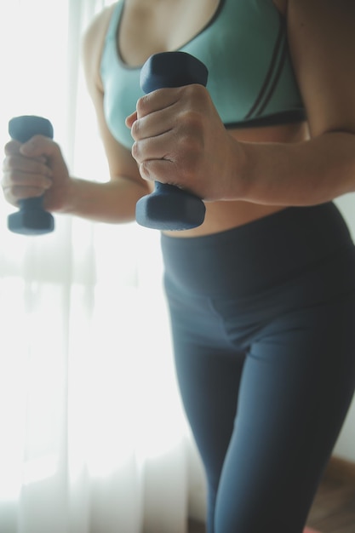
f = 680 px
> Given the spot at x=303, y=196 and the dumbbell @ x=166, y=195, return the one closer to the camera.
dumbbell @ x=166, y=195
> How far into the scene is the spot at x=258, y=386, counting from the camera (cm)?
87.7
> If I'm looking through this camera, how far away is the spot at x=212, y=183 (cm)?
67.5
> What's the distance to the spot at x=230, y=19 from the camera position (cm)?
87.8
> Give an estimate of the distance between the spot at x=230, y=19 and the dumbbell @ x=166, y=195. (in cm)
33.8
